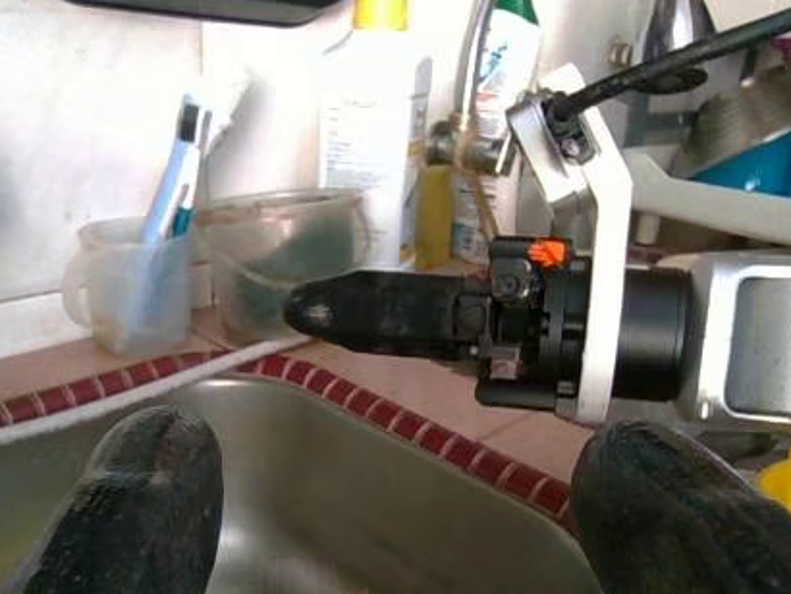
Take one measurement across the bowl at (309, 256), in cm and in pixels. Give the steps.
Real size ≈ 11.1 cm
Edges: (213, 277), (368, 244)
Size in pixels = √((368 - 213)² + (277 - 244)²) = 158 px
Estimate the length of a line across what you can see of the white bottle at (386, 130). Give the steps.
Real size ≈ 7.7 cm
Edges: (321, 124), (425, 134)
Size in pixels = √((425 - 321)² + (134 - 124)²) = 104 px
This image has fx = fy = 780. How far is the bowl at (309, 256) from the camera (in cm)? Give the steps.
Distance = focal length × real size / size in pixels = 780 × 11.1 / 158 = 54.8 cm
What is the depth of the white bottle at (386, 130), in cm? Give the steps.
Distance = focal length × real size / size in pixels = 780 × 7.7 / 104 = 57.8 cm
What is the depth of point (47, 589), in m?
0.06
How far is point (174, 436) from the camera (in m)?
0.09
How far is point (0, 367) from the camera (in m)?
0.49
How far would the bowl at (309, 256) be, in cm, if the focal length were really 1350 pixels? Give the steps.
Distance = focal length × real size / size in pixels = 1350 × 11.1 / 158 = 94.8 cm
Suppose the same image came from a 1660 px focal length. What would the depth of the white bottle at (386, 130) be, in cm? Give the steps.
Distance = focal length × real size / size in pixels = 1660 × 7.7 / 104 = 122.9 cm
